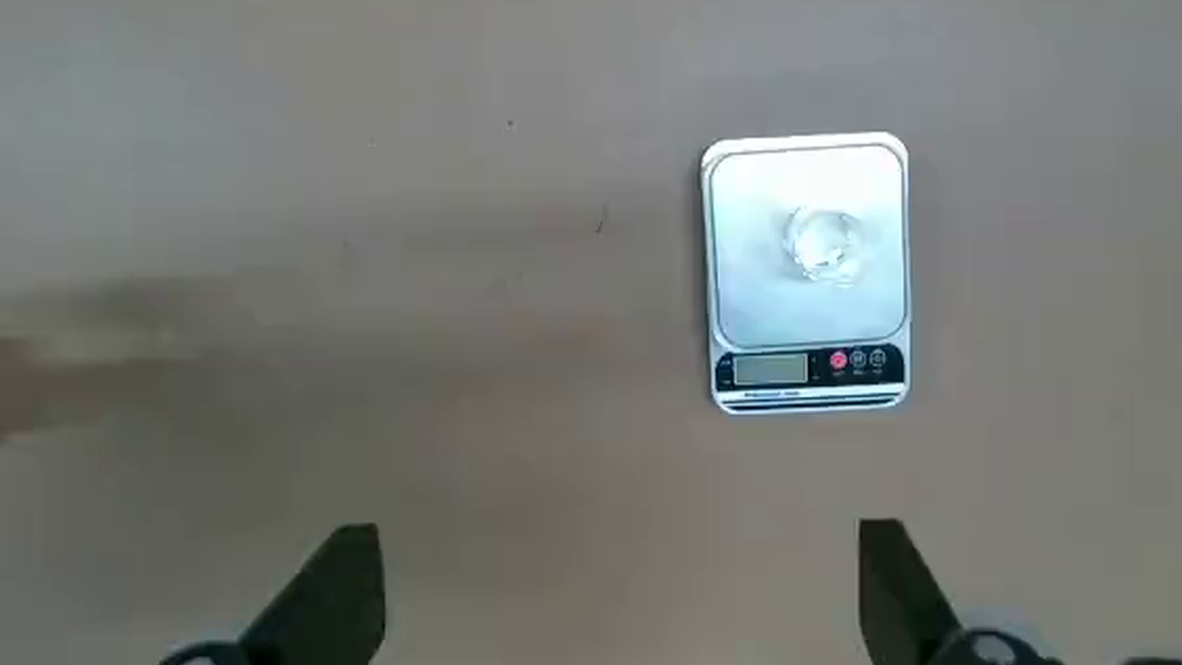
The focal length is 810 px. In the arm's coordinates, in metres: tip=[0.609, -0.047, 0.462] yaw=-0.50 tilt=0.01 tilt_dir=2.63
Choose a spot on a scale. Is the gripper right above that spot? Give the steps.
Scale: pixel (802, 212)
Going straight down, the gripper lands at: (667, 245)
Gap right in the image: about 0.094 m
Gap up in the image: about 0.026 m
Image right, in the arm's axes = (cos(yaw), sin(yaw)) = (cos(-0.50), sin(-0.50)) = (0.878, -0.479)
Image up, in the arm's axes = (-sin(yaw), cos(yaw)) = (0.479, 0.878)
Move = gap right * image right + gap up * image up = 0.094 * (0.878, -0.479) + 0.026 * (0.479, 0.878) = (0.095, -0.022) m
Target = tip + move = (0.609, -0.047) + (0.095, -0.022) = (0.704, -0.069) m
Distance to move = sqrt(0.095^2 + (-0.022)^2) = 0.098 m
Lined up (within 0.02 m)? 0.098 >= 0.02, so no
